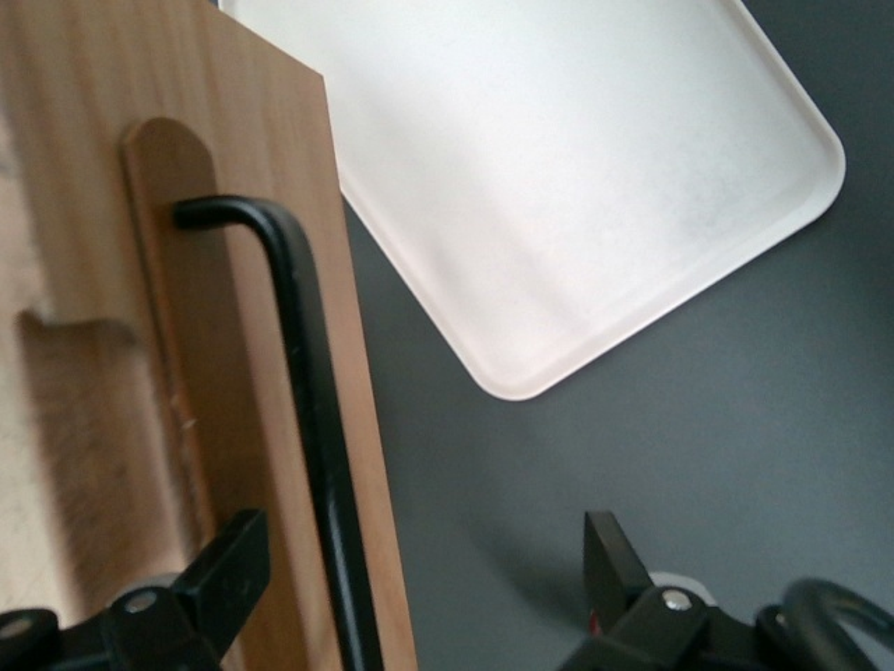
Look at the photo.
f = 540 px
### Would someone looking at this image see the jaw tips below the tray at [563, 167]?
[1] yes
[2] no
1

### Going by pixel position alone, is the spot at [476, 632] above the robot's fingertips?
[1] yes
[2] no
2

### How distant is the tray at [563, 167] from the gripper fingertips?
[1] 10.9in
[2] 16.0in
1

